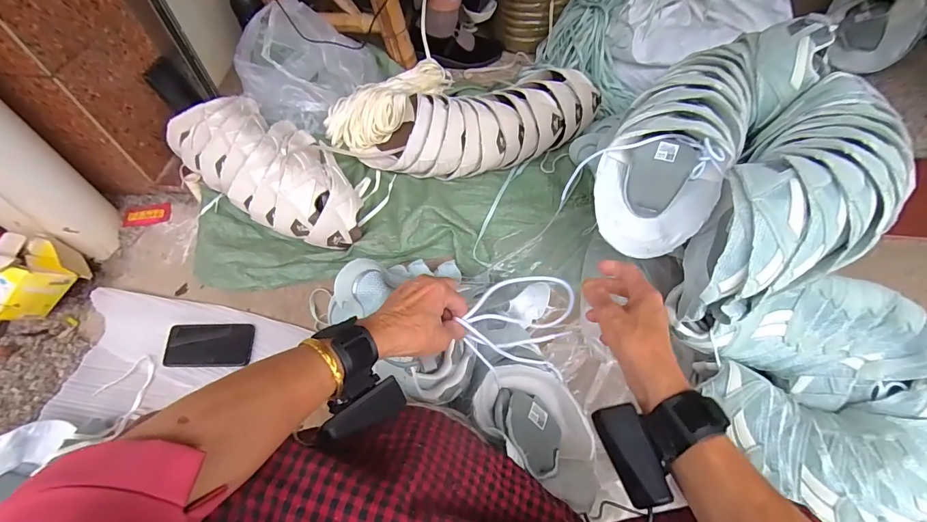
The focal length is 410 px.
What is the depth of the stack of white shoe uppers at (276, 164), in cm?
75.4
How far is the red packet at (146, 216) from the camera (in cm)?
85.8
